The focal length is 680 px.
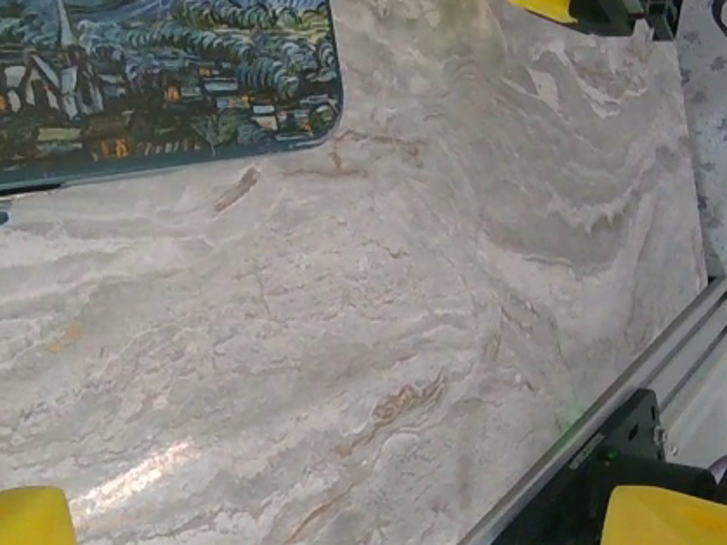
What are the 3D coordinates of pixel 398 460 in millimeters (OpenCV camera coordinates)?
(15, 84, 306)

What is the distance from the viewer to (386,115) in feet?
0.998

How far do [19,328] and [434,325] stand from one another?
7.52 inches

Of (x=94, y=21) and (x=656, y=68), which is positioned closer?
(x=94, y=21)

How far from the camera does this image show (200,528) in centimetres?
23.1

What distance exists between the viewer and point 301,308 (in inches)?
10.46

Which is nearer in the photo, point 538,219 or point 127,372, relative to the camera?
point 127,372

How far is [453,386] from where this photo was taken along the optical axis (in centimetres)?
33.7

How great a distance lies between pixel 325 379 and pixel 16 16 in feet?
0.610

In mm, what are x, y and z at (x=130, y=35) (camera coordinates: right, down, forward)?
(-47, -48, 134)

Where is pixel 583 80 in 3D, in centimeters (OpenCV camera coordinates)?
(14.2, -12.4, 44.4)

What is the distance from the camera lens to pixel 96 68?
129 millimetres

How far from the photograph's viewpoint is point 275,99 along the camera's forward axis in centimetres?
16.2

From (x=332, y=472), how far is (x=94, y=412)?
0.108 m

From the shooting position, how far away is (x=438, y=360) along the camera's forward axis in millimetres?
329

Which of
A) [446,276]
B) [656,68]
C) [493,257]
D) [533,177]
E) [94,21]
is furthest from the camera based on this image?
[656,68]

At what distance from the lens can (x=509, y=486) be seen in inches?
14.66

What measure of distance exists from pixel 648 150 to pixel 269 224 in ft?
1.210

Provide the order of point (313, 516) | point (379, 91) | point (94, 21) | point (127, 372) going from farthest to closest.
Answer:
point (379, 91), point (313, 516), point (127, 372), point (94, 21)

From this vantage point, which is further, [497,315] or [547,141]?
[547,141]

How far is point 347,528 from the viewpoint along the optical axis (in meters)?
0.282

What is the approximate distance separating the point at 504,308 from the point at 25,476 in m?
0.254

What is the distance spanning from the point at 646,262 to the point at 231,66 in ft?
1.420
